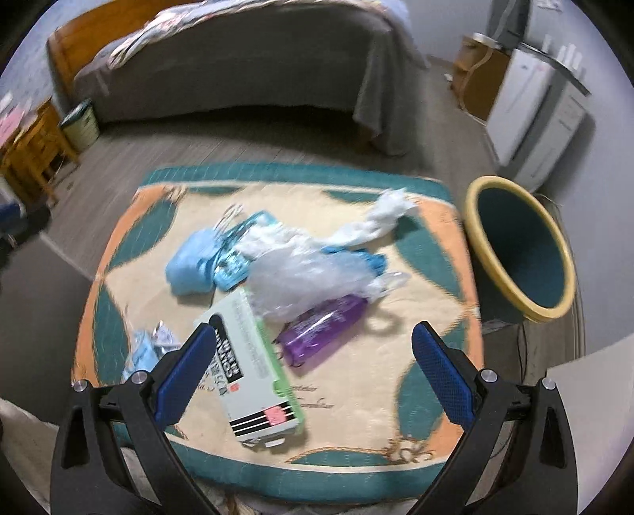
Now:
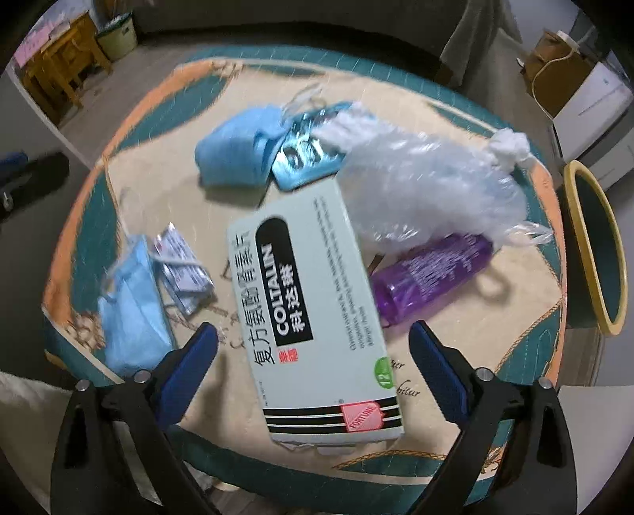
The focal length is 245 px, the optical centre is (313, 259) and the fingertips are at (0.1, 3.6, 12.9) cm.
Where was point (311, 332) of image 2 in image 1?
[242, 373]
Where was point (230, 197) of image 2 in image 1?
[193, 300]
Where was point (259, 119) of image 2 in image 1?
[200, 244]
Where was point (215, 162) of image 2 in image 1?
[178, 280]
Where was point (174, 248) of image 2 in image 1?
[166, 336]
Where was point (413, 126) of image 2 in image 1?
[308, 218]
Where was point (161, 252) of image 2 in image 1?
[158, 340]
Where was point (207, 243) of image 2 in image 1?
[184, 332]
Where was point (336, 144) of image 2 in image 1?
[250, 254]
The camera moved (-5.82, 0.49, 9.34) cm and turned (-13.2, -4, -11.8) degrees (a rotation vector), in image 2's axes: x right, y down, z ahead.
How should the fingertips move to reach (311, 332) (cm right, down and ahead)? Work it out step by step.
Match in image 1: (242, 373)
Lens distortion: too large to triangulate
Estimated depth ≈ 10.4 cm
Right of the camera = (x - centre x) · depth / focal length = (311 - 313) · 10.4 / 245 = -0.1 cm
Down from the camera = (y - centre y) · depth / focal length = (332 - 259) · 10.4 / 245 = 3.1 cm
Offset = (right, down, depth) - fingertips = (-0.1, 3.1, 10.4) - (0.1, 3.6, 12.9) = (-0.2, -0.5, -2.5) cm
Between the fingers? maybe
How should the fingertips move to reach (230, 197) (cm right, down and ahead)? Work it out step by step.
Match in image 1: (193, 300)
Lens distortion: too large to triangulate
Estimated depth ≈ 16.1 cm
Right of the camera ≈ -5.8 cm
Down from the camera ≈ -4.4 cm
Offset = (right, down, depth) - fingertips = (-5.8, -4.4, 16.1) - (0.1, 3.6, 12.9) = (-5.9, -8.0, 3.2) cm
Between the fingers? no
